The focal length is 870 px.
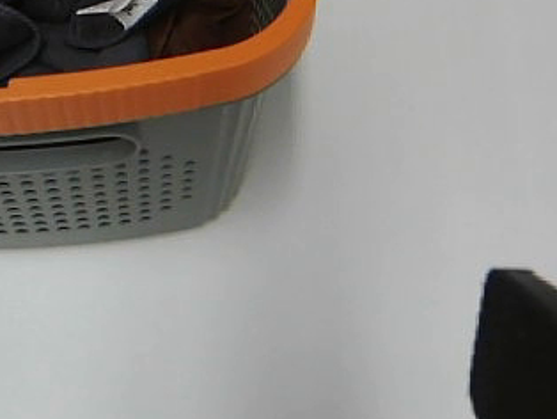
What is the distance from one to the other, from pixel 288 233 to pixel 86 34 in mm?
155

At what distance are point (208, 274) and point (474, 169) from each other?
16.7cm

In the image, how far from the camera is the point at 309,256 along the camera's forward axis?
48.5cm

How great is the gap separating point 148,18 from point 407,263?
192 millimetres

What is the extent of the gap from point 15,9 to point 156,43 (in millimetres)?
77

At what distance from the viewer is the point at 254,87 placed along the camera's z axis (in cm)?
31.9

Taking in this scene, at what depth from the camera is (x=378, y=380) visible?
464 millimetres

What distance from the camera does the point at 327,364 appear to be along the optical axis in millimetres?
463

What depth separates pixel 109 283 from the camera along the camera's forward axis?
0.464 metres

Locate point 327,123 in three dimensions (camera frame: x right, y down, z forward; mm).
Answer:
(29, -51, 519)

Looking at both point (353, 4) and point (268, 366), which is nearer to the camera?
point (268, 366)

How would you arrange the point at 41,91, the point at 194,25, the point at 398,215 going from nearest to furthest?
1. the point at 41,91
2. the point at 194,25
3. the point at 398,215

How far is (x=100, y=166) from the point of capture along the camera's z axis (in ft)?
1.167

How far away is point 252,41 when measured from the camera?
305mm

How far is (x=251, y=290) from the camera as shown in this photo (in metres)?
0.473

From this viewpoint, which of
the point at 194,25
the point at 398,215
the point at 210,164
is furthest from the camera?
the point at 398,215

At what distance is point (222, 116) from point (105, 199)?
3.51 inches

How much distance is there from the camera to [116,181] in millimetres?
387

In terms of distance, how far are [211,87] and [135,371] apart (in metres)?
0.194

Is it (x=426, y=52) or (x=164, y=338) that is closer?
(x=164, y=338)

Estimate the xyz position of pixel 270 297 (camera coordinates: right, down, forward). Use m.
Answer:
(-0.005, 0.046, 0.473)

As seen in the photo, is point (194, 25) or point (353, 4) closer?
point (194, 25)

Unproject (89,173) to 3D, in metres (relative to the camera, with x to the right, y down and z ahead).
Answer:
(-0.081, -0.015, 0.370)
